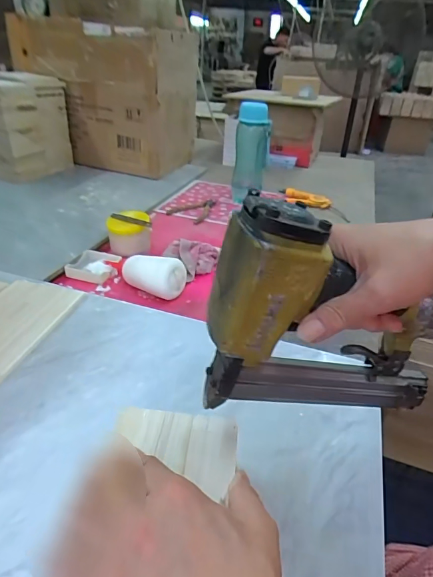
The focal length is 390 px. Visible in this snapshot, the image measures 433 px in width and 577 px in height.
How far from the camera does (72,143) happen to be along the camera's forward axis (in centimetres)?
113.7

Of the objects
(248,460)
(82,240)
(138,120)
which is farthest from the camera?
(138,120)

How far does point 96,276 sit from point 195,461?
439 millimetres

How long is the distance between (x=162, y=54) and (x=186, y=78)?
13.8 centimetres

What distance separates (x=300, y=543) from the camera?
306mm

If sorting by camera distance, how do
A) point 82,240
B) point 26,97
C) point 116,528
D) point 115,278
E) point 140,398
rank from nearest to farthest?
point 116,528, point 140,398, point 115,278, point 82,240, point 26,97

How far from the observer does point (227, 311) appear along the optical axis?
0.251m

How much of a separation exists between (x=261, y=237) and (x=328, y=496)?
0.830 feet

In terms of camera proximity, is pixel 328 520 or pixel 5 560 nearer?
pixel 5 560

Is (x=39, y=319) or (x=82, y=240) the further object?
(x=82, y=240)

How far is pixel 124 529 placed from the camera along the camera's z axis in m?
0.213

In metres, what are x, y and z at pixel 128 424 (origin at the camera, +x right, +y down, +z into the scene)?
(-0.072, 0.112, 0.320)

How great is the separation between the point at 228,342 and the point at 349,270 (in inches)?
3.85

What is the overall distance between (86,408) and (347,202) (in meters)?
0.870

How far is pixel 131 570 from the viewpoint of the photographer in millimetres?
199

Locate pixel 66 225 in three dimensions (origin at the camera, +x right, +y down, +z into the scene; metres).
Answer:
(-0.308, -0.129, 0.814)

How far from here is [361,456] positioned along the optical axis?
1.237 ft

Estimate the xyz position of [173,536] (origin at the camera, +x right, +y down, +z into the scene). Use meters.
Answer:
(-0.023, 0.131, 0.204)

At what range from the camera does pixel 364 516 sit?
32.7cm

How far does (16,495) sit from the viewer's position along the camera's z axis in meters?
0.325

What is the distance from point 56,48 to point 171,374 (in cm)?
97.4

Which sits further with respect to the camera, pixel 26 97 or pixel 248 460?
pixel 26 97

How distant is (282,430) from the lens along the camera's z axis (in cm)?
39.9
